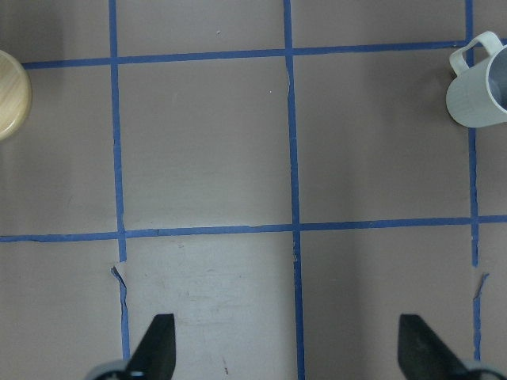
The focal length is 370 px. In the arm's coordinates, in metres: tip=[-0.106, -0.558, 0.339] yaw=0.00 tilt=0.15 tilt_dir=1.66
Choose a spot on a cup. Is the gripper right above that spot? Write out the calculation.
Cup: pixel (476, 99)
Spot straight below the gripper: (270, 242)
Error right in the picture: about 0.239 m
Error up in the picture: about 0.167 m
Picture right, in the arm's axes = (cos(yaw), sin(yaw)) = (cos(0.00), sin(0.00)) = (1.000, 0.000)
Picture up, in the arm's axes = (-sin(yaw), cos(yaw)) = (0.000, 1.000)
Move = error right * picture right + error up * picture up = 0.239 * (1.000, 0.000) + 0.167 * (0.000, 1.000) = (0.239, 0.167) m
Target = tip + move = (-0.106, -0.558) + (0.239, 0.167) = (0.133, -0.391) m
Length of the move = sqrt(0.239^2 + 0.167^2) = 0.292 m
Lined up (within 0.02 m)? 0.292 >= 0.02, so no
